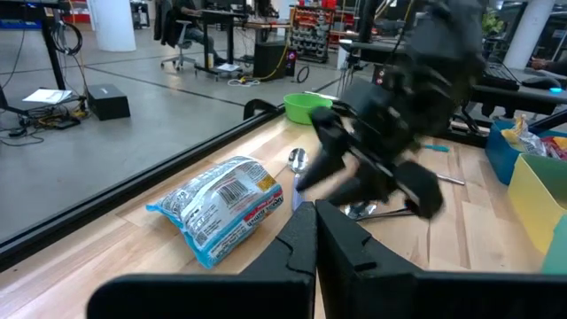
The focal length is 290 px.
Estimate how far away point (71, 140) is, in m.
2.345
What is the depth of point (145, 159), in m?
2.146
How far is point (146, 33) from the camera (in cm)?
591.5
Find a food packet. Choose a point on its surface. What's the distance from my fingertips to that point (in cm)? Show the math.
Where the fingertips would meet: pixel (312, 212), depth ~ 11.0 cm
Food packet: pixel (224, 217), depth ~ 29.2 cm
Ahead = object depth - fingertip depth = 29.2 - 11.0 = 18.2 cm
Right of the fingertips ~ -7.3 cm
Down from the fingertips ~ 3.7 cm
Total distance = sqrt(ahead**2 + right**2 + down**2) = sqrt(18.2**2 + (-7.3)**2 + 3.7**2) = 20.0 cm
